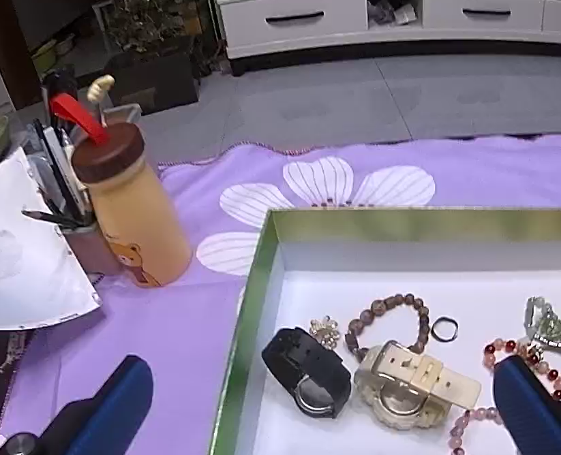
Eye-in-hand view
deeper of the cream watch at pixel (414, 386) and the green-rimmed white box at pixel (240, 325)	The green-rimmed white box
farther object (point (487, 344) | point (235, 77))	Point (235, 77)
depth at point (143, 426)	27cm
the brown lid at pixel (109, 155) compared to point (473, 389), nearer	Point (473, 389)
point (51, 75) distance from lens	39cm
the brown lid at pixel (109, 155) → the cream watch at pixel (414, 386) length	26cm
the green-rimmed white box at pixel (240, 325)–point (51, 75) distance	35cm
